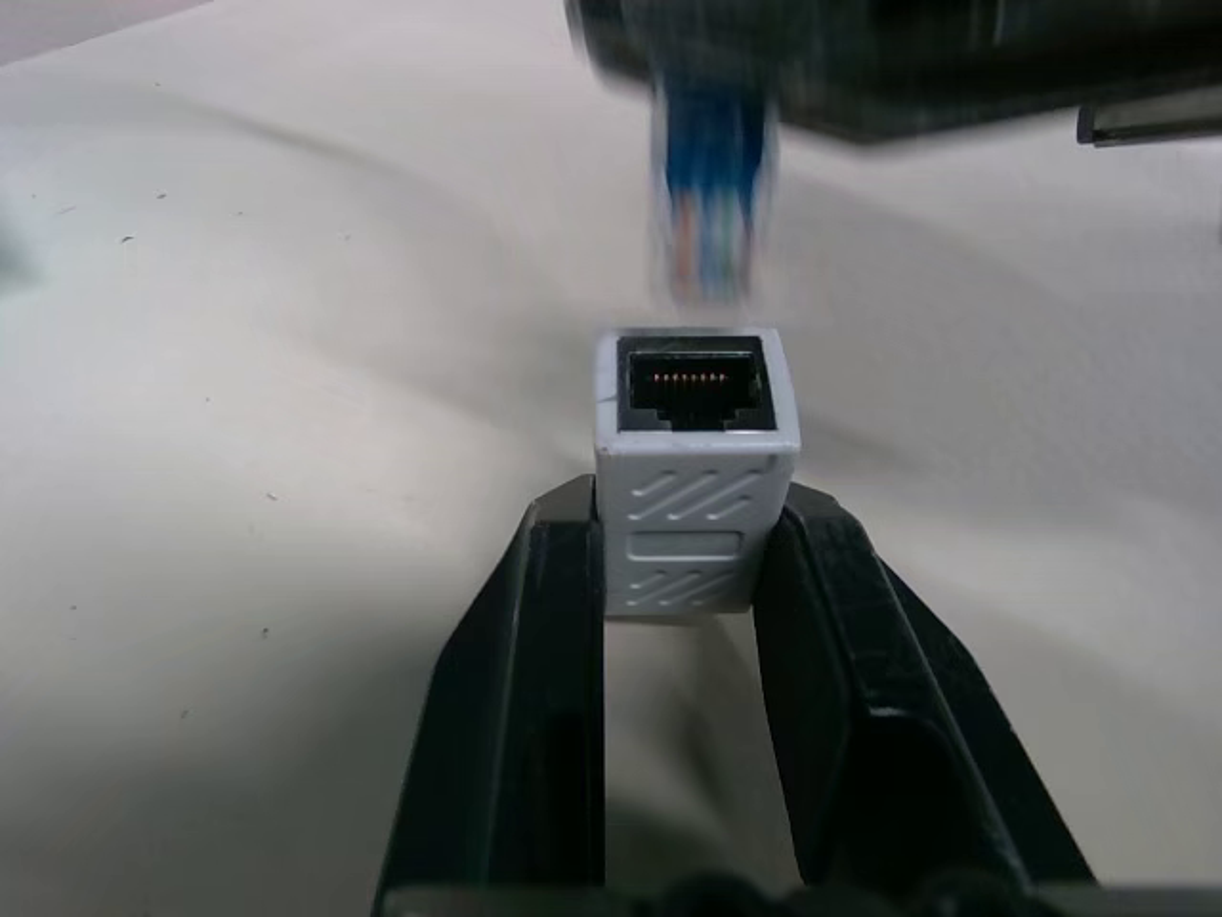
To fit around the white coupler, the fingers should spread 2 cm.
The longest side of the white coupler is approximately 4 cm.
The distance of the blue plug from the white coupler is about 3 cm.
